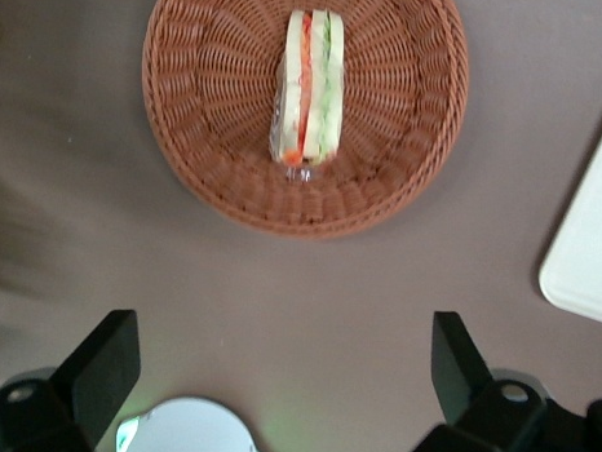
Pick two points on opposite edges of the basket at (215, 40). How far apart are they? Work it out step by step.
True size ~ 29.0 cm
Edge pixels: (142, 72), (467, 72)
Apparent size = 467 - 142 = 325 px
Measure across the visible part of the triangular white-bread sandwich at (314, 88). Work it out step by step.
True size ~ 5.0 cm
Edge pixels: (284, 86), (343, 90)
Apparent size = sqrt((343 - 284)**2 + (90 - 86)**2) = 59 px
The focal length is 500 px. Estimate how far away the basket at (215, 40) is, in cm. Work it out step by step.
Depth = focal length * true size / apparent size = 500 * 29.0 / 325 = 44.6 cm
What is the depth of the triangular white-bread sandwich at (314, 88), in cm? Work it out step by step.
Depth = focal length * true size / apparent size = 500 * 5.0 / 59 = 42.4 cm
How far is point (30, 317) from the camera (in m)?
0.581
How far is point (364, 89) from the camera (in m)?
0.482
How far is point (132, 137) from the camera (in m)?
0.527
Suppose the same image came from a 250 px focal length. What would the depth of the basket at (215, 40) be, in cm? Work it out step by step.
Depth = focal length * true size / apparent size = 250 * 29.0 / 325 = 22.3 cm
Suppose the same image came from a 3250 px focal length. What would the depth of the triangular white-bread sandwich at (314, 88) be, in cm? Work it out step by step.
Depth = focal length * true size / apparent size = 3250 * 5.0 / 59 = 275.4 cm
